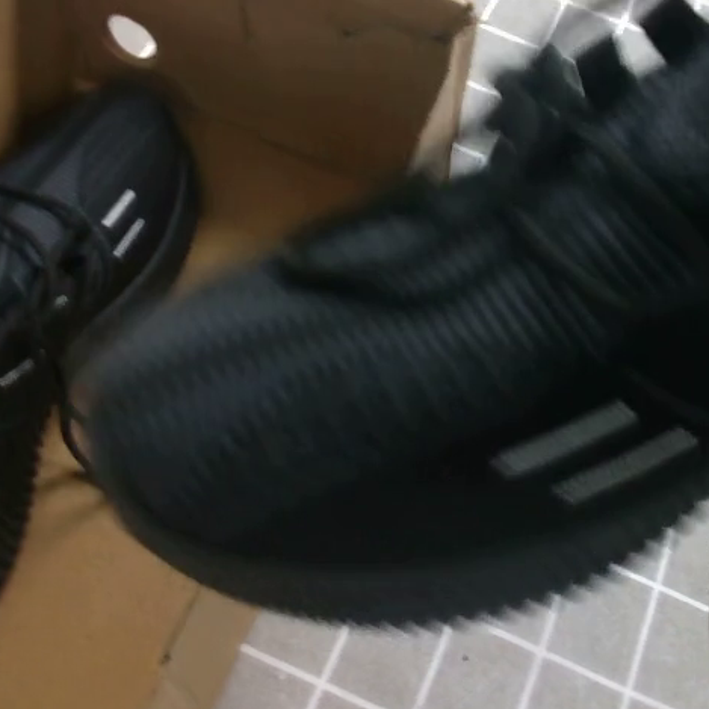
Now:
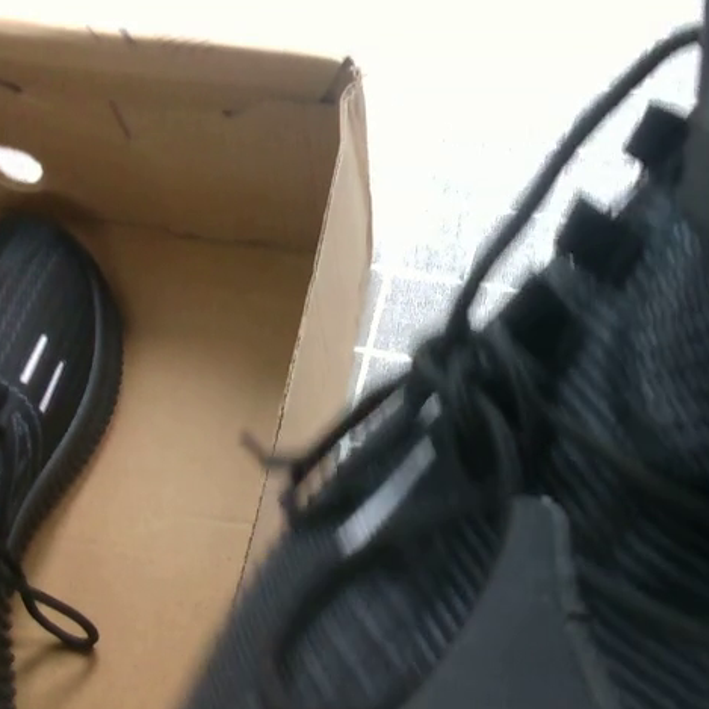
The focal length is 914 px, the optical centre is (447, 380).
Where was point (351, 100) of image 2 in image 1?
[463, 42]
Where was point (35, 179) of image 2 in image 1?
[146, 54]
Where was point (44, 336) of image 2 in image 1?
[131, 191]
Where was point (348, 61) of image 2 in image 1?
[469, 6]
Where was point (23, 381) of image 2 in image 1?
[105, 225]
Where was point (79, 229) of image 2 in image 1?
[175, 113]
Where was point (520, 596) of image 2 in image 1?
on the gripper
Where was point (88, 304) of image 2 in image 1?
[175, 176]
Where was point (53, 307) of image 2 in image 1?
[143, 170]
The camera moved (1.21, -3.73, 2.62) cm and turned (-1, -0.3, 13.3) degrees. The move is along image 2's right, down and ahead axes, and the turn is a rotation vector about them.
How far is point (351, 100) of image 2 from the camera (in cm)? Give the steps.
Same point in image 1: (463, 42)
Lens distortion: small
With the camera's turn undone = (463, 42) rotated by (1, 0.3, -13.3) degrees = (387, 29)
Shift in y = 29 - 100 = -71 px
Pixels from centre = 29 - 380 = -351 px
Depth = (focal length · move down - pixels from centre · move ahead) / shift = (914 · (-3.73) - (-351) · 2.62) / (-71) = (-3409.22 - (-919.62)) / (-71) = -2489.6 / (-71) = 35.1 cm
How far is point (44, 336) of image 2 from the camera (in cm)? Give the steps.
Same point in image 1: (131, 191)
Lens distortion: small
With the camera's turn undone = (131, 191) rotated by (1, 0.3, -13.3) degrees = (99, 252)
Shift in y = 252 - 336 = -84 px
Pixels from centre = 252 - 380 = -128 px
Depth = (focal length · move down - pixels from centre · move ahead) / shift = (914 · (-3.73) - (-128) · 2.62) / (-84) = (-3409.22 - (-335.36)) / (-84) = -3073.86 / (-84) = 36.6 cm
